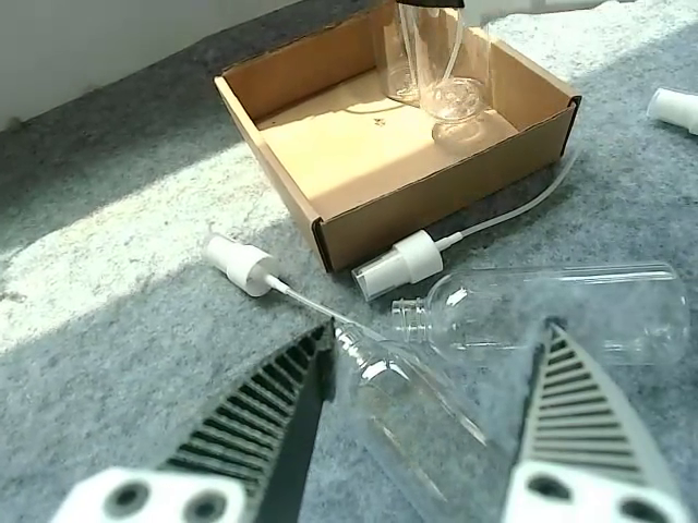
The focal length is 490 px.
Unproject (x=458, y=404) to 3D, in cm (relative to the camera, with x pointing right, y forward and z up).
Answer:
(4.7, 21.1, -6.2)

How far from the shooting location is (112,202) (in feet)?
1.048

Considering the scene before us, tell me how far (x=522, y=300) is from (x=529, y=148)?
3.18 inches

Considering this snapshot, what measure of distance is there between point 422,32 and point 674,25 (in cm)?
18.2

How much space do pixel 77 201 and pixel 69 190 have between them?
1.6 centimetres

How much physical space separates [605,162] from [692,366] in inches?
4.79

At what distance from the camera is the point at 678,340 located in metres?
0.213

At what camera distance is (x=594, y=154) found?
281 millimetres

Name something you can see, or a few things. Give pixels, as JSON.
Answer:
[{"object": "uncapped clear bottle", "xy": [409, 420]}]

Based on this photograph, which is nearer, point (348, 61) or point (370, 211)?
point (370, 211)

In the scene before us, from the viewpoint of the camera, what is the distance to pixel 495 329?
0.744ft

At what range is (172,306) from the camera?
26.3 centimetres

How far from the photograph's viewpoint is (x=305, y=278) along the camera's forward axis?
0.857 ft

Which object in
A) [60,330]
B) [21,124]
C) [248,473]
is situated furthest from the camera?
[21,124]

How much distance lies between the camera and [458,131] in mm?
306

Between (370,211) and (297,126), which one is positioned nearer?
(370,211)

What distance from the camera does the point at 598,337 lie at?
218 millimetres

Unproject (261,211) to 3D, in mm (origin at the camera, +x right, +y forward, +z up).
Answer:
(-52, 294, 29)
